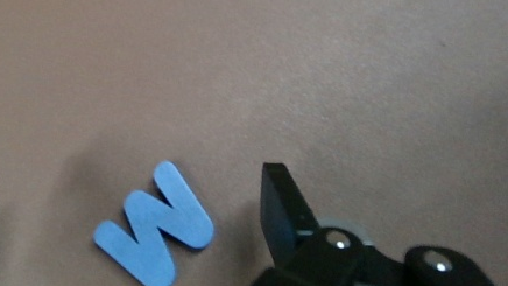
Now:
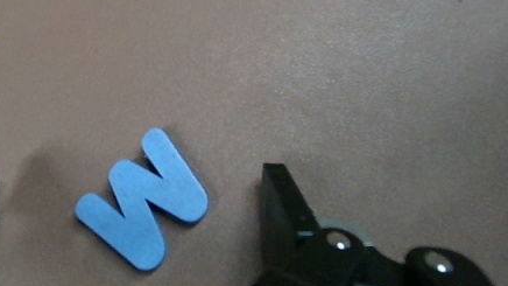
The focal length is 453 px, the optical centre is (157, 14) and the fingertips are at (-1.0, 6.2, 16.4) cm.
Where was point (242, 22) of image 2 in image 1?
[245, 62]
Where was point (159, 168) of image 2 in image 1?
[169, 198]
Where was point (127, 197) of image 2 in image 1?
[140, 225]
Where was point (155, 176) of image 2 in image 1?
[165, 206]
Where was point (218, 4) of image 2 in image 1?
[223, 44]
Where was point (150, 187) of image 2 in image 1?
[161, 215]
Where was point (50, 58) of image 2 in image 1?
[68, 93]
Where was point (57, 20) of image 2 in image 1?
[74, 56]
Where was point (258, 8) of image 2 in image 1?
[259, 49]
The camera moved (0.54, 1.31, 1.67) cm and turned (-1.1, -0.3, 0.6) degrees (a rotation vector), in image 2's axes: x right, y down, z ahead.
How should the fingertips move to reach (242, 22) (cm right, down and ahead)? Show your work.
Same point in image 1: (245, 62)
Lens distortion: small
With the camera's turn undone = (245, 62) rotated by (1.1, 0.3, -0.6) degrees = (248, 52)
Parallax in y = 52 − 22 = 30 px
Pixels from centre = 52 − 14 = 38 px
Depth = (focal length × move down − pixels from centre × move ahead) ÷ parallax = (453 × 1.31 − 38 × 1.67) ÷ 30 = (593.43 − 63.46) ÷ 30 = 529.97 ÷ 30 = 17.7 cm
Right of the camera = (x − centre x) × depth ÷ focal length = (242 − 157) × 17.7 ÷ 453 = 3.3 cm
Down from the camera = (y − centre y) × depth ÷ focal length = (22 − 14) × 17.7 ÷ 453 = 0.3 cm
From the fingertips = (right, down, depth) − fingertips = (3.3, 0.3, 17.7) − (-1.0, 6.2, 16.4) = (4.3, -5.9, 1.3) cm
Between the fingers? no
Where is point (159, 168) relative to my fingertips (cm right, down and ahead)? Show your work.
Same point in image 1: (169, 198)
Lens distortion: small
With the camera's turn undone = (169, 198) rotated by (1.1, 0.3, -0.6) degrees = (173, 188)
Parallax in y = 188 − 168 = 20 px
Pixels from centre = 188 − 14 = 174 px
Depth = (focal length × move down − pixels from centre × move ahead) ÷ parallax = (453 × 1.31 − 174 × 1.67) ÷ 20 = (593.43 − 290.58) ÷ 20 = 302.85 ÷ 20 = 15.1 cm
Right of the camera = (x − centre x) × depth ÷ focal length = (159 − 157) × 15.1 ÷ 453 = 0.1 cm
Down from the camera = (y − centre y) × depth ÷ focal length = (168 − 14) × 15.1 ÷ 453 = 5.1 cm
From the fingertips = (right, down, depth) − fingertips = (0.1, 5.1, 15.1) − (-1.0, 6.2, 16.4) = (1.1, -1.1, -1.3) cm
Between the fingers? maybe
